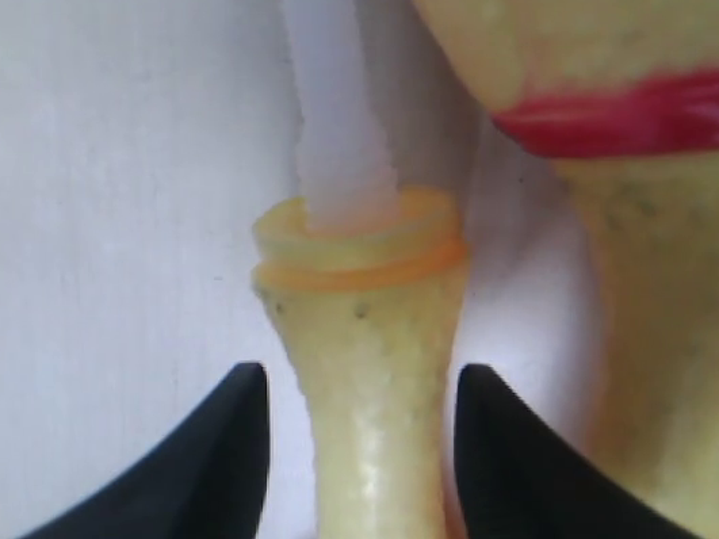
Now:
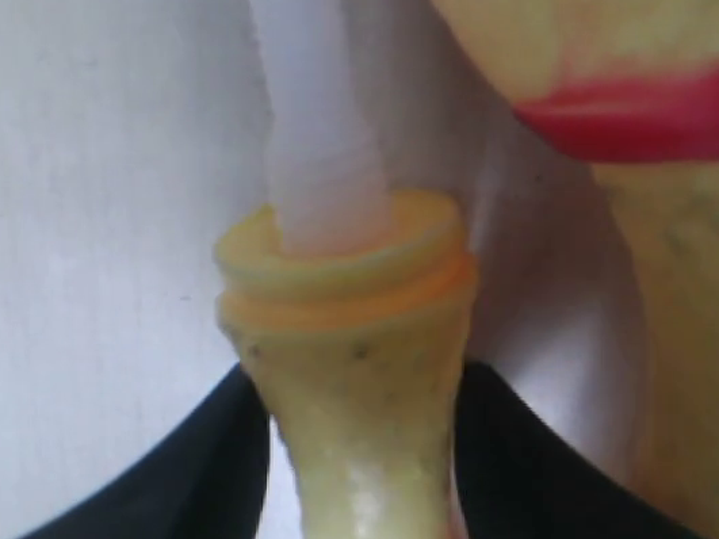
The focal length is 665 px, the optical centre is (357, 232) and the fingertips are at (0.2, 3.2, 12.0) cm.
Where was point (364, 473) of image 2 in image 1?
[365, 418]
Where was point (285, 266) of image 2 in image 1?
[308, 240]
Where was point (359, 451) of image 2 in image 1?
[361, 398]
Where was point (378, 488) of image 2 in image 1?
[376, 432]
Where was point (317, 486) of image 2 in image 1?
[327, 429]
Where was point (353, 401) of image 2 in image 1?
[359, 356]
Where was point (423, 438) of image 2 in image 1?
[414, 388]
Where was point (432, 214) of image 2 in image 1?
[433, 203]
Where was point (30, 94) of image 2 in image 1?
[90, 100]
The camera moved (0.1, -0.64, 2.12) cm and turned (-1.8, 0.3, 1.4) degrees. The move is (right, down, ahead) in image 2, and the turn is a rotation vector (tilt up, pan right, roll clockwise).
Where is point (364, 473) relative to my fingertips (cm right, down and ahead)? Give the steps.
Same point in image 1: (365, 418)
Lens distortion: small
Without the rotation = (365, 418) rotated by (1.8, -0.3, -1.4) degrees = (366, 395)
Parallax in y = 395 - 473 = -78 px
Pixels from centre = 395 - 232 = 163 px
Depth = (focal length * move down - pixels from centre * move ahead) / parallax = (665 * (-0.64) - 163 * 2.12) / (-78) = (-425.6 - 345.56) / (-78) = -771.16 / (-78) = 9.9 cm
Right of the camera = (x - centre x) * depth / focal length = (364 - 357) * 9.9 / 665 = 0.1 cm
Down from the camera = (y - centre y) * depth / focal length = (473 - 232) * 9.9 / 665 = 3.6 cm
From the fingertips = (right, down, depth) - fingertips = (0.1, 3.6, 9.9) - (0.2, 3.2, 12.0) = (-0.1, 0.4, -2.1) cm
Between the fingers? yes
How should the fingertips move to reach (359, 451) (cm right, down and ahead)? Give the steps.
Same point in image 1: (361, 398)
Lens distortion: small
Without the rotation = (361, 398) rotated by (1.8, -0.3, -1.4) degrees = (361, 376)
Parallax in y = 376 - 451 = -75 px
Pixels from centre = 376 - 232 = 144 px
Depth = (focal length * move down - pixels from centre * move ahead) / parallax = (665 * (-0.64) - 144 * 2.12) / (-75) = (-425.6 - 305.28) / (-75) = -730.88 / (-75) = 9.7 cm
Right of the camera = (x - centre x) * depth / focal length = (359 - 357) * 9.7 / 665 = 0.0 cm
Down from the camera = (y - centre y) * depth / focal length = (451 - 232) * 9.7 / 665 = 3.2 cm
From the fingertips = (right, down, depth) - fingertips = (0.0, 3.2, 9.7) - (0.2, 3.2, 12.0) = (-0.2, 0.0, -2.3) cm
Between the fingers? yes
